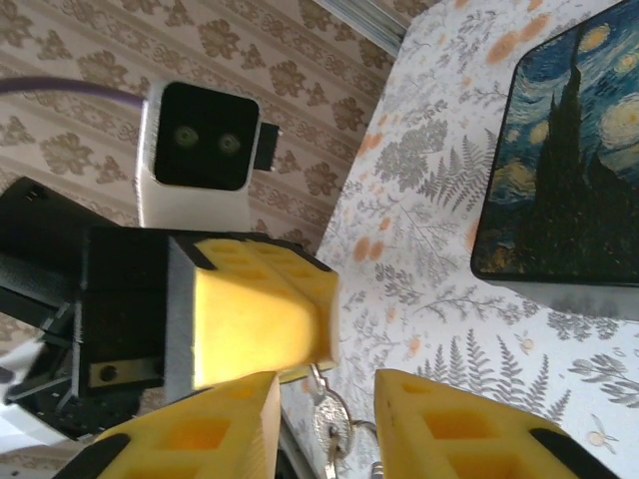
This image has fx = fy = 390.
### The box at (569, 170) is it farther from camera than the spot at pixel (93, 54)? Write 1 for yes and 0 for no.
0

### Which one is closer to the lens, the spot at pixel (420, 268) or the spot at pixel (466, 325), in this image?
The spot at pixel (466, 325)

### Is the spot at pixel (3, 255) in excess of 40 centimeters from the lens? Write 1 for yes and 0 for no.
0

